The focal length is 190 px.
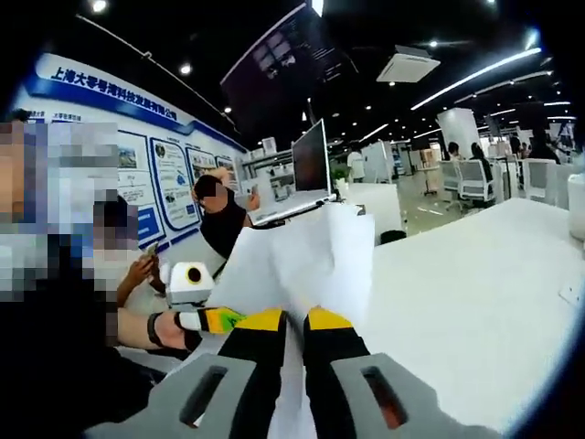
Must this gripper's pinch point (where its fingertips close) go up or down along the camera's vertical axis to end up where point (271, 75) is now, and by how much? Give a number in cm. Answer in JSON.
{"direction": "up", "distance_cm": 61.3}

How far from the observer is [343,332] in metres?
0.080

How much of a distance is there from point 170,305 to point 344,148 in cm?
519.9

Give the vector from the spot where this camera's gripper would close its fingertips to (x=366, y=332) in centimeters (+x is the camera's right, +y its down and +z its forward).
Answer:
(8.8, 9.4, 8.9)

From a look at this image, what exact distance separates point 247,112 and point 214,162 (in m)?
2.710

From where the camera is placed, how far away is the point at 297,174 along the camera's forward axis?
834 mm

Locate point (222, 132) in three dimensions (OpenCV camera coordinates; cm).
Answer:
(-152.3, -194.7, 365.5)

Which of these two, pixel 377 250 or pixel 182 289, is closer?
pixel 182 289

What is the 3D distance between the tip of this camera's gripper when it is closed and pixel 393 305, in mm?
203

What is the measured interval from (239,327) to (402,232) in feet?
6.346

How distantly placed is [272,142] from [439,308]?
4764mm

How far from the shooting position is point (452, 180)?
237.6 cm

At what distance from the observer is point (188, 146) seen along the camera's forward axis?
2287 millimetres

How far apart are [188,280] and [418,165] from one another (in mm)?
5240

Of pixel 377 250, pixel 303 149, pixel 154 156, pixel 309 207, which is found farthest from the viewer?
pixel 154 156

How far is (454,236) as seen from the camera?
37.4cm

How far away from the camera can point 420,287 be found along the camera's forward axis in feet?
0.856

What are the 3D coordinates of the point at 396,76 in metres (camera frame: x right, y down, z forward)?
(1.715, -2.419, 2.158)

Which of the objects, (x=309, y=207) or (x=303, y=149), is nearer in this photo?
(x=309, y=207)

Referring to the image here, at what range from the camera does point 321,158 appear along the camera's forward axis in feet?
1.903

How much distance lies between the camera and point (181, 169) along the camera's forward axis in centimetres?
205.9

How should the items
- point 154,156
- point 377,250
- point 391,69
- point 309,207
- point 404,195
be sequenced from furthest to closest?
point 404,195
point 391,69
point 154,156
point 309,207
point 377,250

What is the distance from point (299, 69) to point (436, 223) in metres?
2.999

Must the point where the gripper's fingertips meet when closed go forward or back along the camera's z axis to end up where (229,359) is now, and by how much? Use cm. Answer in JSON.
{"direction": "back", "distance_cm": 7.3}

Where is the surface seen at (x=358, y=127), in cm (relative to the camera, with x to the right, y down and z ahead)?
(177.3, -254.3, 453.0)

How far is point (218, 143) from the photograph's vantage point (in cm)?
345.1
